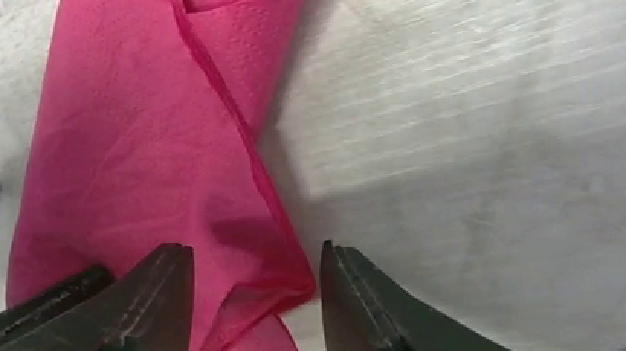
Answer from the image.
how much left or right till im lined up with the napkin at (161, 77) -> Just about 2.1 cm left.
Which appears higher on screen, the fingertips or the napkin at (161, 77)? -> The napkin at (161, 77) is higher in the 2D image.
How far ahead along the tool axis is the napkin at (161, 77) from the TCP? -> Still 3.1 cm.
